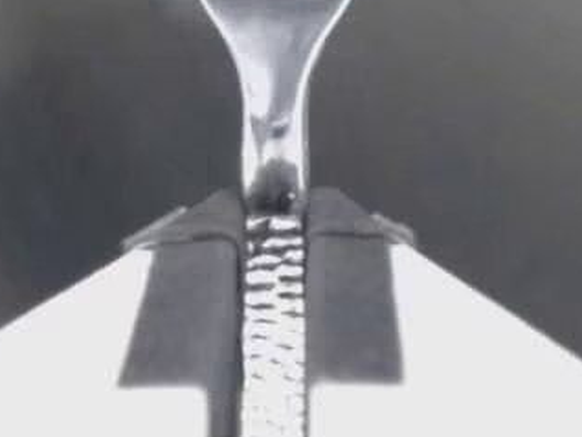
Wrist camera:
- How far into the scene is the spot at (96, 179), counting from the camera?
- Maybe 387 mm.
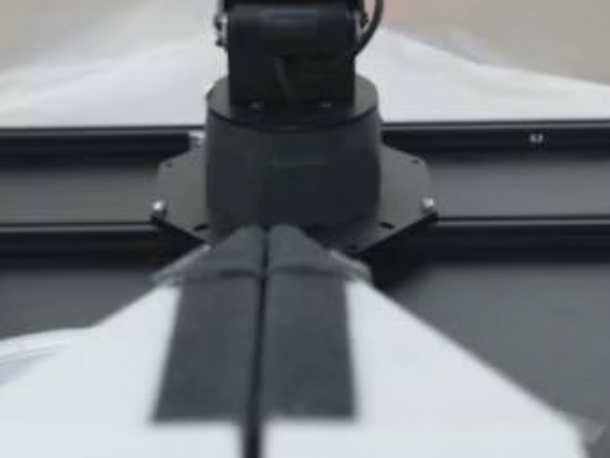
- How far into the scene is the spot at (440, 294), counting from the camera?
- Maybe 758 mm.
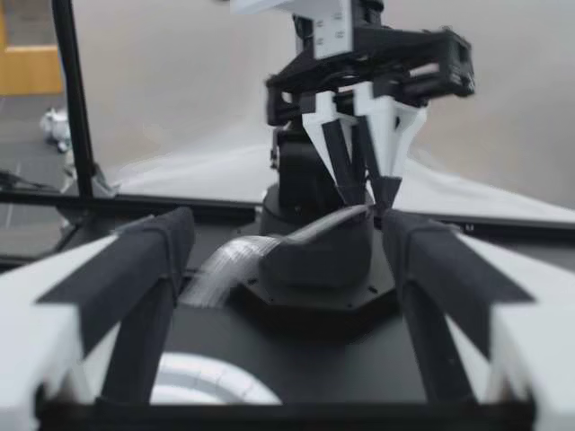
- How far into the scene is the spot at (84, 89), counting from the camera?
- Maybe 736 mm.
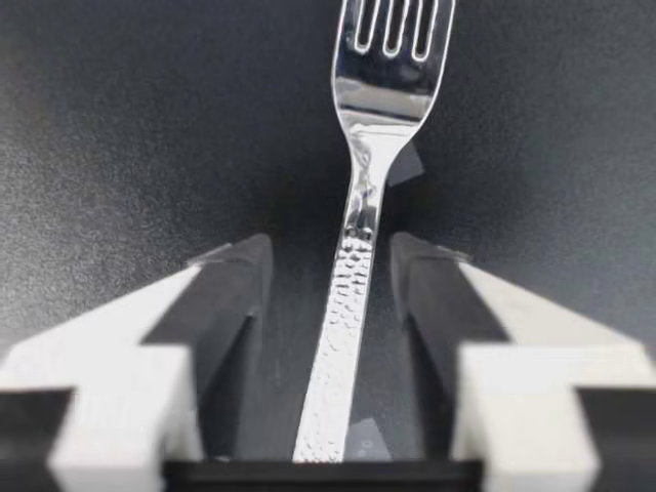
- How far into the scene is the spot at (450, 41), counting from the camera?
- Maybe 153 mm.
